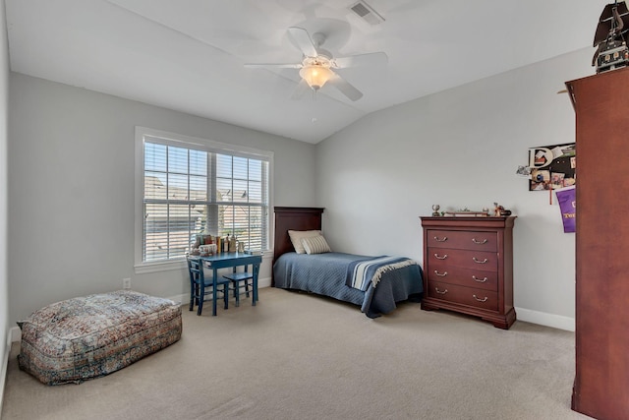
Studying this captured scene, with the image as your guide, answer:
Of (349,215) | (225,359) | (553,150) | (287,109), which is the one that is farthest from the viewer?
(349,215)

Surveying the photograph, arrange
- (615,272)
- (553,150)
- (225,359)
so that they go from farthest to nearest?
(553,150) > (225,359) > (615,272)

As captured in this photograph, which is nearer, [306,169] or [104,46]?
[104,46]

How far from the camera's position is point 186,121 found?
3967mm

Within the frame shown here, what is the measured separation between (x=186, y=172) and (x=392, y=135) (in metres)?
2.89

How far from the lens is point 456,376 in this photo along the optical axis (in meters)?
2.20

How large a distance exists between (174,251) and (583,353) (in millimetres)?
3884

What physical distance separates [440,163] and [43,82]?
4.38m

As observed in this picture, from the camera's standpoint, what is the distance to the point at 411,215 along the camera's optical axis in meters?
4.29

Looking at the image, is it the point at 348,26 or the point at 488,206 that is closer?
the point at 348,26

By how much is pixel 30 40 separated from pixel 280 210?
332 centimetres

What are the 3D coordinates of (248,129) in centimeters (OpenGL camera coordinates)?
(-99, 120, -463)

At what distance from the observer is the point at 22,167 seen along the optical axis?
112 inches

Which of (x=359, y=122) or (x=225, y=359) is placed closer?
(x=225, y=359)

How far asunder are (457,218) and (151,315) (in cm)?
314

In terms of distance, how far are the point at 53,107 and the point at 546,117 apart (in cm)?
492

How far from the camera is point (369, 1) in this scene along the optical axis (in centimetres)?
237

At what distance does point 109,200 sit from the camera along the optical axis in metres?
3.35

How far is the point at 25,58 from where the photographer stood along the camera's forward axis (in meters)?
2.69

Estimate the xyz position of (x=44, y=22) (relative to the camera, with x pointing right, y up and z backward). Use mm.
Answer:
(-2074, 1443, -2393)

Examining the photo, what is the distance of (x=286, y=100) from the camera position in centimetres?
405

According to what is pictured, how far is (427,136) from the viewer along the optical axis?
4152 millimetres

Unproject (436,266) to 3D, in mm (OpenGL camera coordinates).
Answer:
(1424, -652, -3623)
